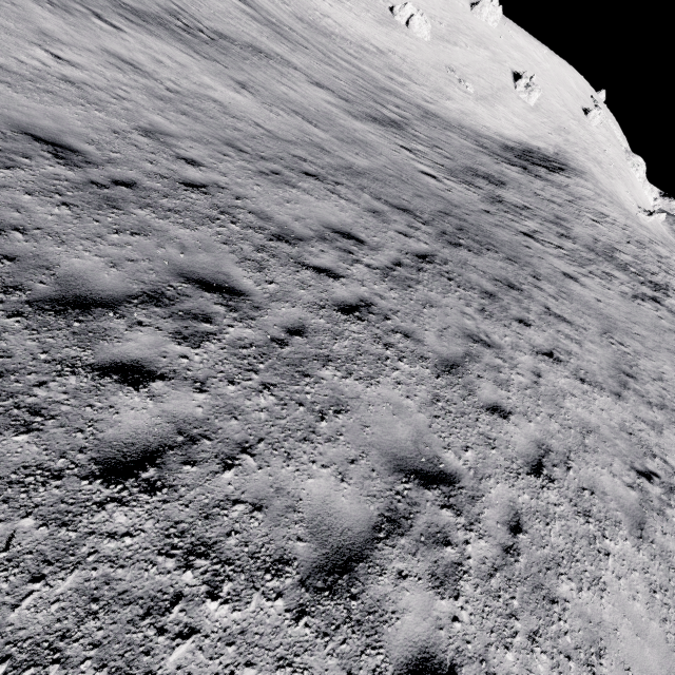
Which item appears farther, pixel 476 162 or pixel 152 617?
pixel 476 162

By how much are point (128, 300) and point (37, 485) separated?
233cm

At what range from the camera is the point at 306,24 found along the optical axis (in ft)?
117

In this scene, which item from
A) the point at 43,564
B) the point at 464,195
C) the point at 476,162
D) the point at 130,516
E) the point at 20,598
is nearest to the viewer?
the point at 20,598

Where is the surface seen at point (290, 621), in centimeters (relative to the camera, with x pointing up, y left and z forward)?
(-240, 40, 286)

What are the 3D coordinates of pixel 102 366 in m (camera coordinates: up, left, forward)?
(-0.31, 2.51, 3.61)

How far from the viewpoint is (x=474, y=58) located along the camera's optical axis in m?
60.6

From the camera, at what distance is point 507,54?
224 feet

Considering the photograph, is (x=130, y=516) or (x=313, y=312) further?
(x=313, y=312)

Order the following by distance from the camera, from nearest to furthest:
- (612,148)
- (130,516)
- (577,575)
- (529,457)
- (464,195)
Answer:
(130,516)
(577,575)
(529,457)
(464,195)
(612,148)

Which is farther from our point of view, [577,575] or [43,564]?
[577,575]

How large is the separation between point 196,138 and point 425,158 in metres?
14.2

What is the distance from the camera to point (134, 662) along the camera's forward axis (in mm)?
2328

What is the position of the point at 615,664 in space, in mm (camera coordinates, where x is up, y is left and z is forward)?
(-3843, -3262, 3961)

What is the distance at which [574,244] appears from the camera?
18.8m

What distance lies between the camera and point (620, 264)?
66.7 feet

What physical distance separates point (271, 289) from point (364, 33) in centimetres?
5759

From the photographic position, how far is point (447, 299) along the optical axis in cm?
822

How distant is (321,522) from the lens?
349cm

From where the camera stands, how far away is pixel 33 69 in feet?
23.7

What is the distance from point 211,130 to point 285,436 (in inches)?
351

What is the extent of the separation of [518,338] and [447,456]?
4.93 meters

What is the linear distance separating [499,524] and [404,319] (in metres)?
3.77
